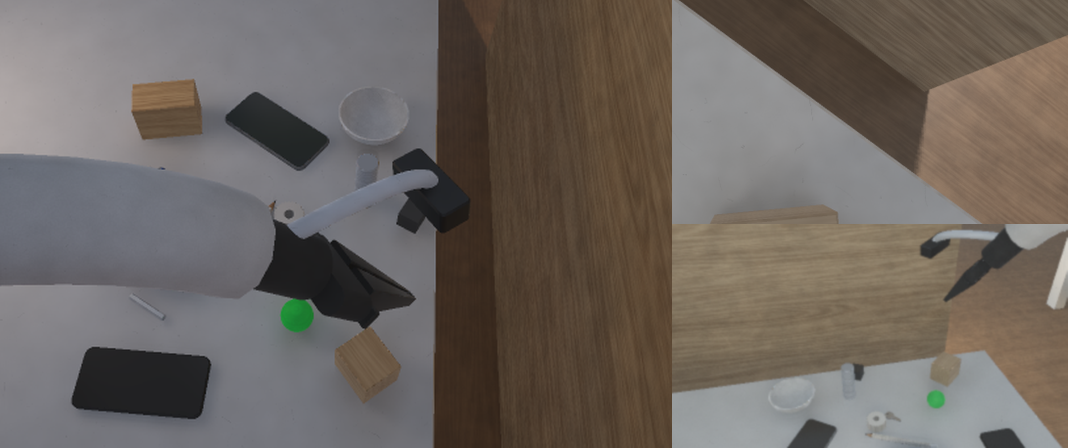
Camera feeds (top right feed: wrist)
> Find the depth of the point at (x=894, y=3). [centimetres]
Around 84.1 cm.
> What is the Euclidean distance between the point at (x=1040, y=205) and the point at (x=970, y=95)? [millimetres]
Approximately 258 mm.
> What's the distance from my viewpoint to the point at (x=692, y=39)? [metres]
Estimated at 0.303 m.
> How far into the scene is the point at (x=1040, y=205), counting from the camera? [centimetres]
Somewhere near 115.0 cm.
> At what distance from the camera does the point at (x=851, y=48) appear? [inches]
Somewhere near 43.1 in.
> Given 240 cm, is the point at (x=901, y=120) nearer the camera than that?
yes
